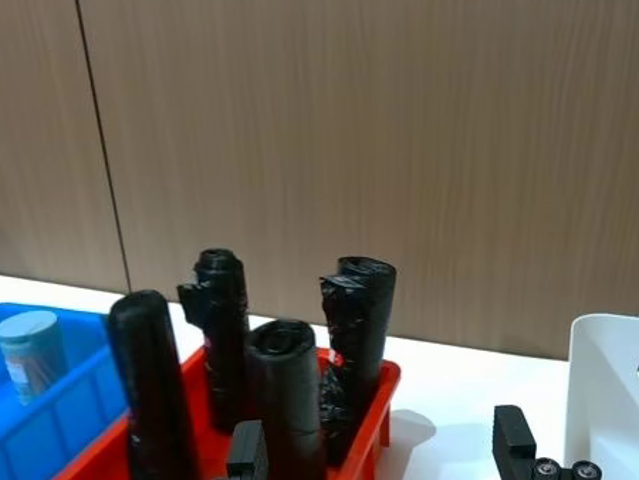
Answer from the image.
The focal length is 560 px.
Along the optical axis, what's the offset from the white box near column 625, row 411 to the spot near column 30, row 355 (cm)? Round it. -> 8
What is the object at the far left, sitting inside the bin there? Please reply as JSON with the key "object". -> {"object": "small cylindrical container with a pale blue lid"}
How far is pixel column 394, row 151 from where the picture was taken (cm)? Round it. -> 57
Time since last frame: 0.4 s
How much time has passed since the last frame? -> 0.4 s
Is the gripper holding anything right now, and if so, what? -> Nothing, it looks empty
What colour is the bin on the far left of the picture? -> Blue
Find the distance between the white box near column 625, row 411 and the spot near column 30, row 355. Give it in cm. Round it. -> 51
